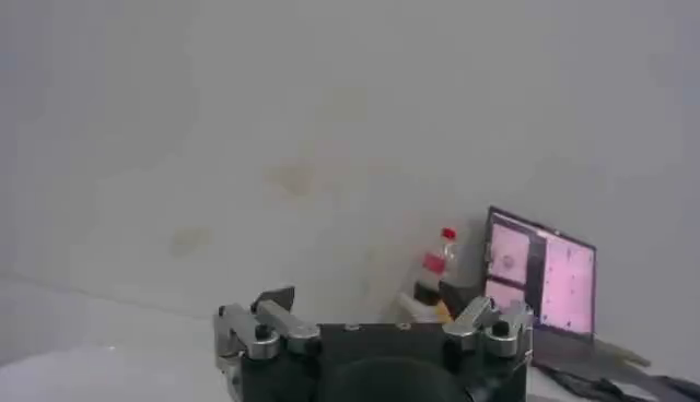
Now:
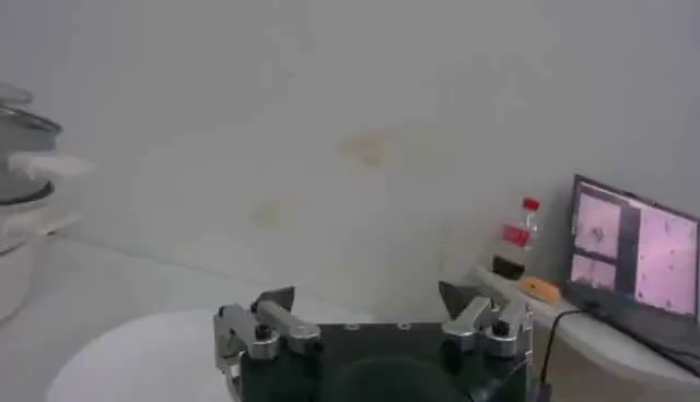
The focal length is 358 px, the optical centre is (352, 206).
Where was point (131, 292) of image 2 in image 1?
[24, 327]
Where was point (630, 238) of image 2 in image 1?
[537, 265]
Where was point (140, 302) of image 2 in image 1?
[33, 338]
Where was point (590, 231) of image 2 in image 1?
[502, 258]
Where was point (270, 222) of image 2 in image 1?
[192, 249]
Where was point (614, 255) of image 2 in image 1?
[523, 280]
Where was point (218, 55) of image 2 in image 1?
[140, 80]
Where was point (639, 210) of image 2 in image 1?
[545, 239]
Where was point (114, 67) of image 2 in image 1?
[21, 84]
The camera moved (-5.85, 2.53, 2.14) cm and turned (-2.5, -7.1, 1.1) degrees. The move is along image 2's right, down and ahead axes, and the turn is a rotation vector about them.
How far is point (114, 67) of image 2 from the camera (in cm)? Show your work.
Same point in image 1: (21, 84)
Lens distortion: small
With the camera's turn undone = (21, 84) rotated by (2.5, 7.1, -1.1) degrees = (89, 85)
Parallax in x = 89 - 114 = -25 px
Pixels from centre = 89 - 352 = -263 px
Depth = (focal length * move right - pixels from centre * move ahead) / parallax = (358 * (-5.85) - (-263) * 2.14) / (-25) = (-2094.3 - (-562.82)) / (-25) = -1531.48 / (-25) = 61.3 cm
